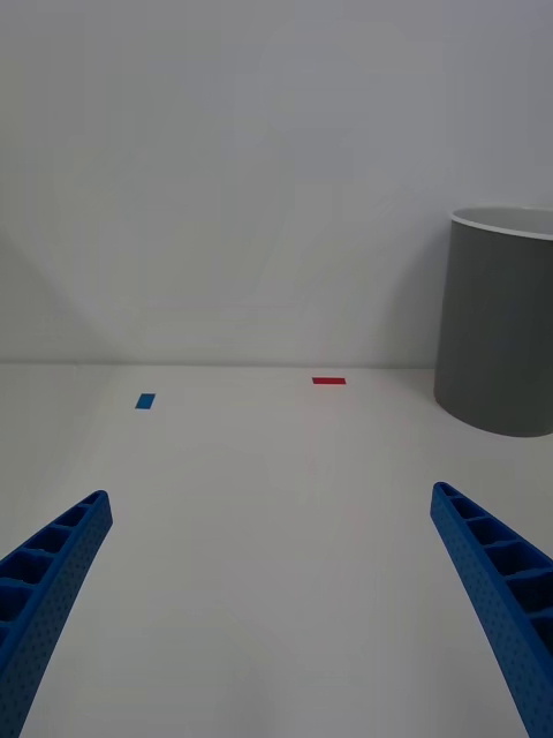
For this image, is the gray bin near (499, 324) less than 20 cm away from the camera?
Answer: No
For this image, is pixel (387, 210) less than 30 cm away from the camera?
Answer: No
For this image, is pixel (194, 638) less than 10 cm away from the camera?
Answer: No
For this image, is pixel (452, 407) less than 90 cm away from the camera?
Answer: Yes
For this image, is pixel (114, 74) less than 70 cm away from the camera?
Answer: Yes
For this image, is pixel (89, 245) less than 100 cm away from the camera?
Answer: Yes
